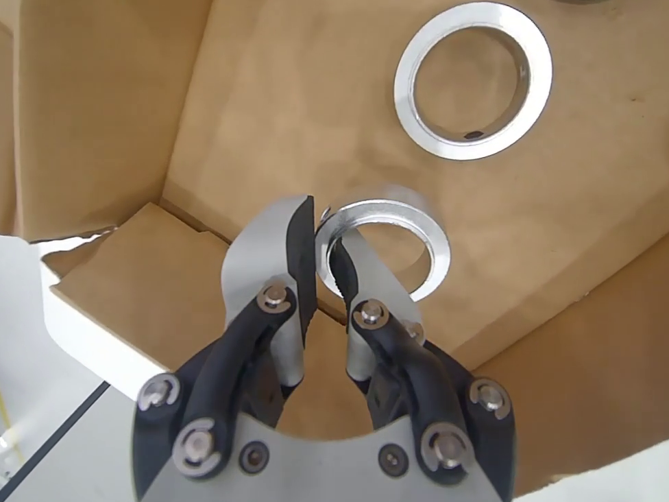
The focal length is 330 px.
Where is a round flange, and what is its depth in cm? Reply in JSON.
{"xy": [528, 44], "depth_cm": 9.6}
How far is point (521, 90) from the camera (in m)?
0.107
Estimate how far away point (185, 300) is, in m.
0.160
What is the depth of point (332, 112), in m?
0.136
